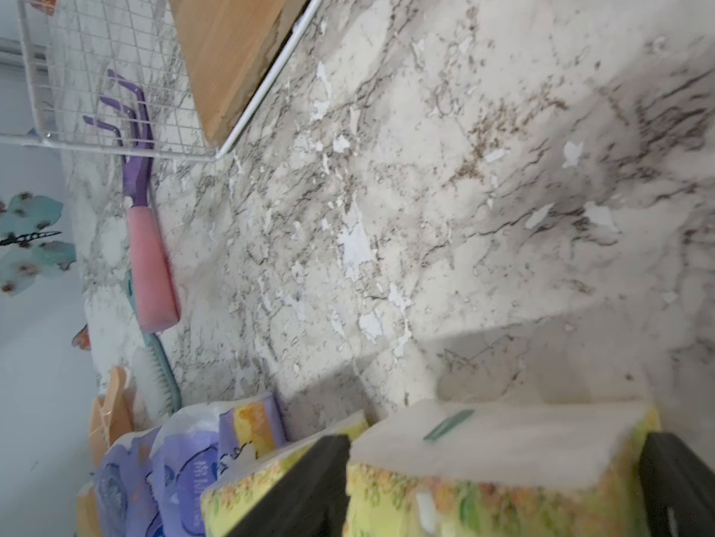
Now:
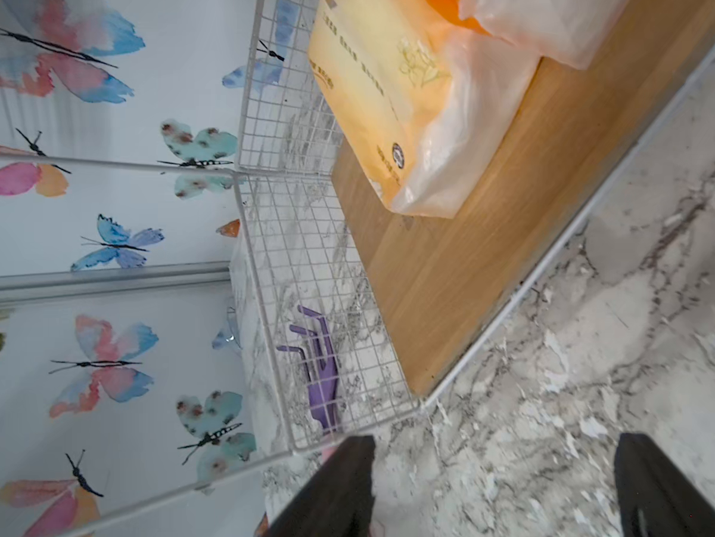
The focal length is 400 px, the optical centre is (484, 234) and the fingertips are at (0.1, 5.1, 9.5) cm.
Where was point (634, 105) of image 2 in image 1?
out of view
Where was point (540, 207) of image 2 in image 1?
out of view
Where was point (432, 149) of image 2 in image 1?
out of view
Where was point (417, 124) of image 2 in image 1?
out of view
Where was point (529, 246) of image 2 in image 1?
out of view
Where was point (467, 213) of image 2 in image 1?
out of view
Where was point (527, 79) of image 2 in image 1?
out of view
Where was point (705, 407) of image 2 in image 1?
[409, 105]
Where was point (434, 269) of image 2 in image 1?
[230, 4]
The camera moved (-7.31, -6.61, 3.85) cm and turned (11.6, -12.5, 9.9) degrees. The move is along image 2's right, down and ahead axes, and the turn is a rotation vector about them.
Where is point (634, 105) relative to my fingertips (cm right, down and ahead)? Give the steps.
Same point in image 1: out of view, so can't triangulate
Depth ≈ 13.7 cm
Right of the camera ≈ 5.1 cm
Down from the camera ≈ -4.1 cm
Offset = (right, down, depth) − fingertips = (5.1, -4.1, 13.7) − (0.1, 5.1, 9.5) = (5.0, -9.2, 4.2) cm
Would the fingertips close on that exact spot? no
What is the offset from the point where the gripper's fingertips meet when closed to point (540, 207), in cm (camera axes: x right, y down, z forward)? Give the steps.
Same point in image 1: out of view, so can't triangulate
Depth ≈ 16.7 cm
Right of the camera = (x − centre x) × depth / focal length = (540 − 484) × 16.7 / 400 = 2.3 cm
Down from the camera = (y − centre y) × depth / focal length = (207 − 234) × 16.7 / 400 = -1.1 cm
Offset = (right, down, depth) − fingertips = (2.3, -1.1, 16.7) − (0.1, 5.1, 9.5) = (2.2, -6.2, 7.2) cm
Would the fingertips close on that exact spot? no
